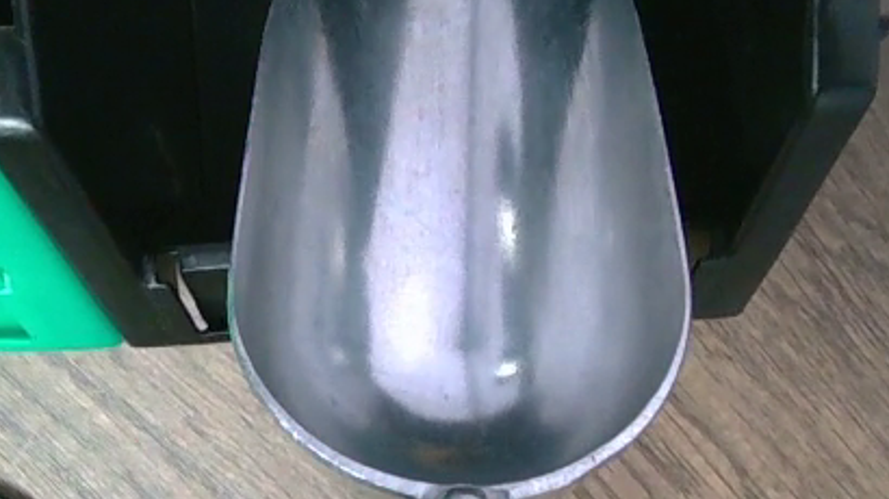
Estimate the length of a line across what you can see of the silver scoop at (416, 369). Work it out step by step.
Actual size ≈ 5.5 cm
Opposite edges: (246, 369), (677, 369)
Apparent size = 677 - 246 = 431 px
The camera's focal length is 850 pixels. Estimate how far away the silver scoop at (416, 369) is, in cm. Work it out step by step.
Distance = focal length · actual size / apparent size = 850 · 5.5 / 431 = 10.8 cm
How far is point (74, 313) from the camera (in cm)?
14.7
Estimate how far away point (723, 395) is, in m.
0.20
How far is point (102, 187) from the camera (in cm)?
12.7
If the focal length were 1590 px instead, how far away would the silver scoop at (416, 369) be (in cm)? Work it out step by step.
Distance = focal length · actual size / apparent size = 1590 · 5.5 / 431 = 20.3 cm
